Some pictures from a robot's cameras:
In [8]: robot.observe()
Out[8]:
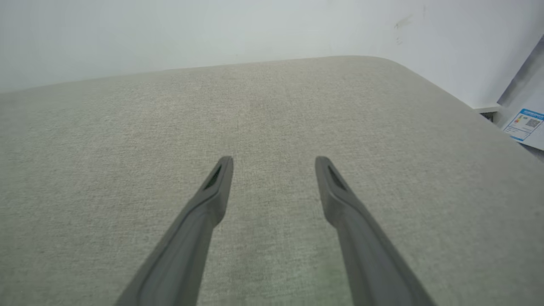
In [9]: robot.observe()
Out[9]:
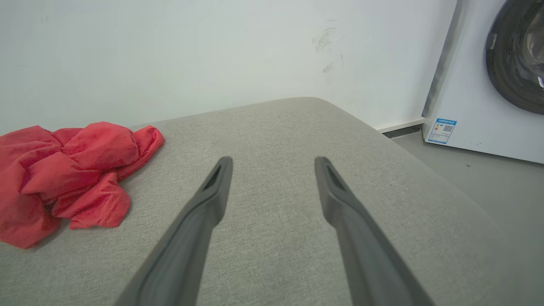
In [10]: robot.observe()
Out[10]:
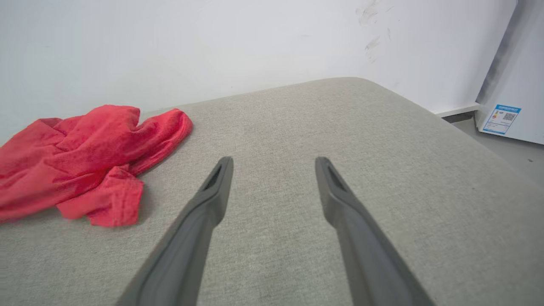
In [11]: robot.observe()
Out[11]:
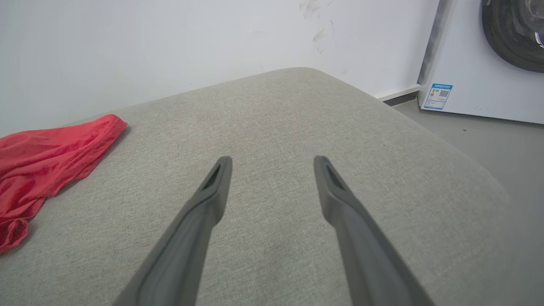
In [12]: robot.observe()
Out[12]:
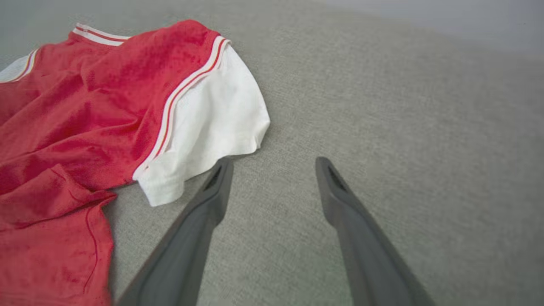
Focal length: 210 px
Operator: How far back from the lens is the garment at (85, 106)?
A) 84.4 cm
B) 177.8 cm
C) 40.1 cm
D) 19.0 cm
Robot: D
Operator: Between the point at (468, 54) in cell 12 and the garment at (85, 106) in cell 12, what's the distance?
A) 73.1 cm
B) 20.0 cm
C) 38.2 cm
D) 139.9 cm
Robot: C
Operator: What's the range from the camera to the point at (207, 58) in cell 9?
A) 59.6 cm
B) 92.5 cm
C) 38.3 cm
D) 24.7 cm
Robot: A
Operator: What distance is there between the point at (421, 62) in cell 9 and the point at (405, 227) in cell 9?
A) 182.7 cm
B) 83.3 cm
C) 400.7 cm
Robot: B
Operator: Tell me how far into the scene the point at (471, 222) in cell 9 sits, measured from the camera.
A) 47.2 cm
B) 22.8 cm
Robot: B
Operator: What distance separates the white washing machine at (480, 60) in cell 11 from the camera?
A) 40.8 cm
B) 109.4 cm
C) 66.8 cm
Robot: C
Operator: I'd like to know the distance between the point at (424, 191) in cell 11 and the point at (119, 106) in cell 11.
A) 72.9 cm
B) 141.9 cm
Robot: A
